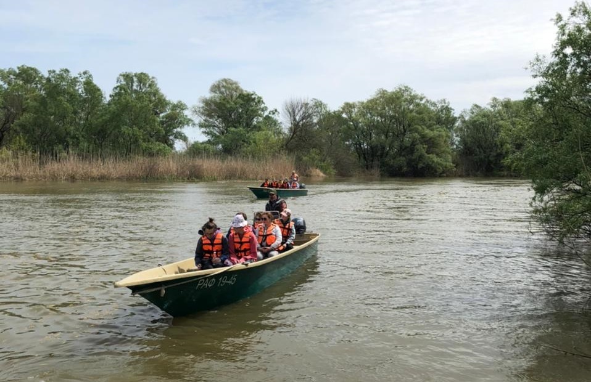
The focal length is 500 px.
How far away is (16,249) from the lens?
40.1 feet

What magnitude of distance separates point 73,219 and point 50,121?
40312 mm

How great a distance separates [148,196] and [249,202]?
6432 millimetres

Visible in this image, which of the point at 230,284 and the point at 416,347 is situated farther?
the point at 230,284

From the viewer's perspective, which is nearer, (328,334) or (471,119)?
(328,334)

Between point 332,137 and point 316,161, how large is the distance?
25.2 ft

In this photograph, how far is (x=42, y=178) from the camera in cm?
3881

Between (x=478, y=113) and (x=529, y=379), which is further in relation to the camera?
(x=478, y=113)

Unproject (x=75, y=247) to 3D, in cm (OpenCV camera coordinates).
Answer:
(-550, 143, 1250)

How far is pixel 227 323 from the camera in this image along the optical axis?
718cm

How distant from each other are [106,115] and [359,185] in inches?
1170

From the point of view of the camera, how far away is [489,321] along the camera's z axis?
7.33 metres

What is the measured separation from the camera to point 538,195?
11.1 m

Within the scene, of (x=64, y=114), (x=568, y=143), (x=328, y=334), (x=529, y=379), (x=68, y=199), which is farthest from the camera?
(x=64, y=114)

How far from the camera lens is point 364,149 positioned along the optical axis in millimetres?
71875

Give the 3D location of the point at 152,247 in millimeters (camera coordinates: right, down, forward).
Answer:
(-3610, 1442, 12641)

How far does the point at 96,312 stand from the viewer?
24.8 feet

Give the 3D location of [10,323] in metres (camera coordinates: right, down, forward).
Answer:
(-3.96, 1.85, 6.96)

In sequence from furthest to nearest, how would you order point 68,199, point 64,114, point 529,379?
point 64,114, point 68,199, point 529,379

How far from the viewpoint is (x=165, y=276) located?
6559mm

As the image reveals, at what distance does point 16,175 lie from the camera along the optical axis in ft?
124

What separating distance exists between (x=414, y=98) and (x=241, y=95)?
81.9 feet

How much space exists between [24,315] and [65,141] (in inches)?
2089
